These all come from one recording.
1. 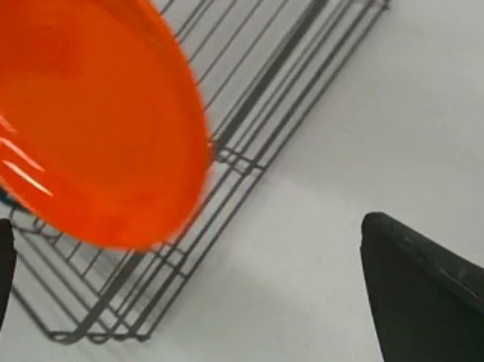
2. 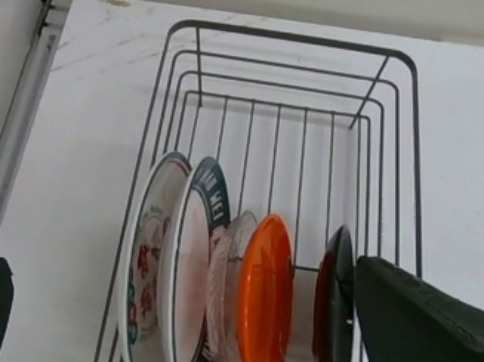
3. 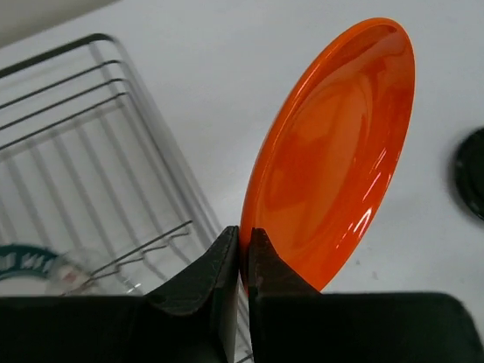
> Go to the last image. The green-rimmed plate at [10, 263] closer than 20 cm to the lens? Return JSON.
{"answer": false}
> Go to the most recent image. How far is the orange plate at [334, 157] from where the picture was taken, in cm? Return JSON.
{"answer_cm": 19.1}
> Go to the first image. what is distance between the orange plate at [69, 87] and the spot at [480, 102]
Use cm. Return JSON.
{"answer_cm": 32.2}
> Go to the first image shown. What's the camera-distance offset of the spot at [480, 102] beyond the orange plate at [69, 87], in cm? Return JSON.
{"answer_cm": 19.8}
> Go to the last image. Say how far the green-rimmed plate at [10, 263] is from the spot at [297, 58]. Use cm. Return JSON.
{"answer_cm": 46.0}
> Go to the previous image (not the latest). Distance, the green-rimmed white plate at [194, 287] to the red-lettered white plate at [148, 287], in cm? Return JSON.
{"answer_cm": 5.6}
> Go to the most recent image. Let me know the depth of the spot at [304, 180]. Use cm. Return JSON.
{"answer_cm": 17.8}
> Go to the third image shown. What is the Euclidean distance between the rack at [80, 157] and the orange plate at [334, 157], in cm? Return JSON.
{"answer_cm": 37.0}
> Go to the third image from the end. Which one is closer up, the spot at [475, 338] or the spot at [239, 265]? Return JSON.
{"answer": "spot at [475, 338]"}
